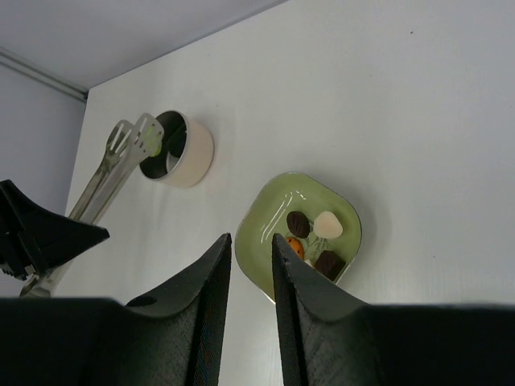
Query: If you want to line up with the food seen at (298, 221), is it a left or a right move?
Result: right
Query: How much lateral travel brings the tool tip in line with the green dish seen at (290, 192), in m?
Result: right 0.046 m
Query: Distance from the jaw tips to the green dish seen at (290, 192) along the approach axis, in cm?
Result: approx. 17.8 cm
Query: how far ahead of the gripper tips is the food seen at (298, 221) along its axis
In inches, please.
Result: approx. 5.7 in
